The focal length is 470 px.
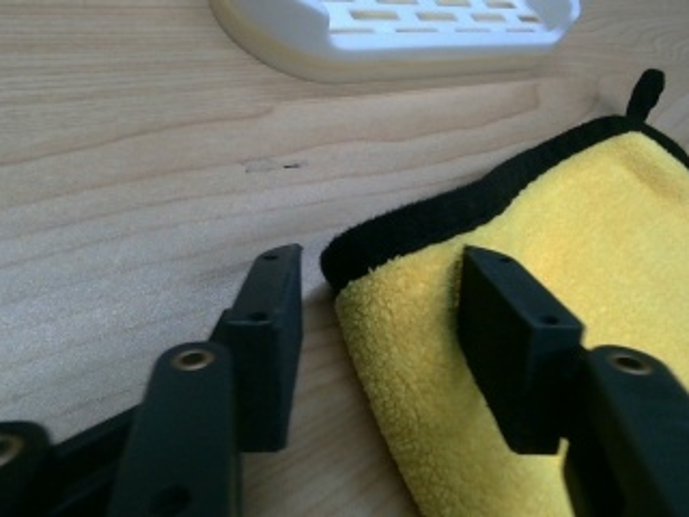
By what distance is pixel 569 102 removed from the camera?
0.715ft

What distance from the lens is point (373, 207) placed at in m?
0.14

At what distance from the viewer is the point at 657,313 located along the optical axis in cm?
14.7

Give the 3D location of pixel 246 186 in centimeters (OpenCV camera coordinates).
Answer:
(-2.6, -1.9, 12.6)

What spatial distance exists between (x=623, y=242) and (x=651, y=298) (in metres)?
0.02

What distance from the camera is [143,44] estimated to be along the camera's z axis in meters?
0.14

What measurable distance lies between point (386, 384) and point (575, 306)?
70 millimetres

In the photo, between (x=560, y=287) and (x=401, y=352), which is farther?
(x=560, y=287)

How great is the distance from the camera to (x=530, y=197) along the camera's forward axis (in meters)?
0.15

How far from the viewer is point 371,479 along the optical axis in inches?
3.94

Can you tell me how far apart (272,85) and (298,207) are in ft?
0.15

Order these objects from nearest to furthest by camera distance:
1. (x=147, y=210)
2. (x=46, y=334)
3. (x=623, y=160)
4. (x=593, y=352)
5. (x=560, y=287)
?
1. (x=593, y=352)
2. (x=46, y=334)
3. (x=147, y=210)
4. (x=560, y=287)
5. (x=623, y=160)

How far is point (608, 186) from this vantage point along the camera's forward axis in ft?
0.56

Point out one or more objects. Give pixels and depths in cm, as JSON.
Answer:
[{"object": "towel", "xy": [610, 235], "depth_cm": 16.1}]

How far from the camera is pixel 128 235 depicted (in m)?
0.11

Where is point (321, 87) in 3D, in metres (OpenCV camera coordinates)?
(-0.008, -0.057, 0.157)

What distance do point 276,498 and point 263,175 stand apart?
80mm

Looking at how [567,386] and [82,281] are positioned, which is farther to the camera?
[82,281]
